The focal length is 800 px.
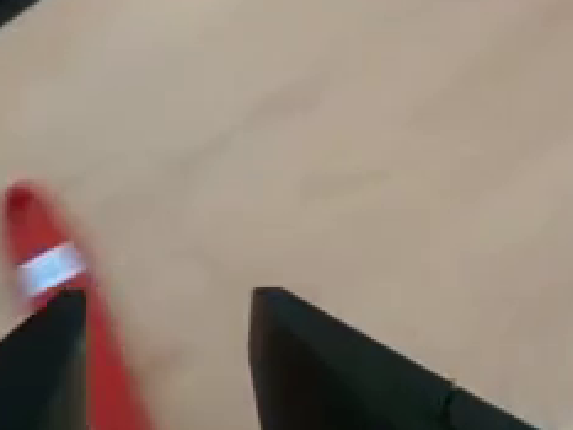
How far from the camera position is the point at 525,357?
0.184m

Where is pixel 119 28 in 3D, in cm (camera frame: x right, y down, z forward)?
(-5.1, -5.8, 24.0)

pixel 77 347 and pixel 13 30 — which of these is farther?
pixel 13 30

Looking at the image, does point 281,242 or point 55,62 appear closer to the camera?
point 281,242

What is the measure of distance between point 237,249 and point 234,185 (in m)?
0.018

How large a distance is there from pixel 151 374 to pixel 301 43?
4.06 inches

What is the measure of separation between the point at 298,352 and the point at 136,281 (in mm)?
114

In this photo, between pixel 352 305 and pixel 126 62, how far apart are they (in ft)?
0.324

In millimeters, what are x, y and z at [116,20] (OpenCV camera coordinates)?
(-52, -60, 242)

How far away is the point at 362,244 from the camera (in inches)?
7.85

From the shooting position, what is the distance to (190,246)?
0.202 metres

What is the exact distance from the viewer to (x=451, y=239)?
19.8cm

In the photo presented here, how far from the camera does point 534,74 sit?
0.219 metres

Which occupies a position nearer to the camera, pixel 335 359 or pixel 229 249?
pixel 335 359

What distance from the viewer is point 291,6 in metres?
0.238

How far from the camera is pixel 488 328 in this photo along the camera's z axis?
0.188 metres

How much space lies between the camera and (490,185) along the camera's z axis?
205 millimetres

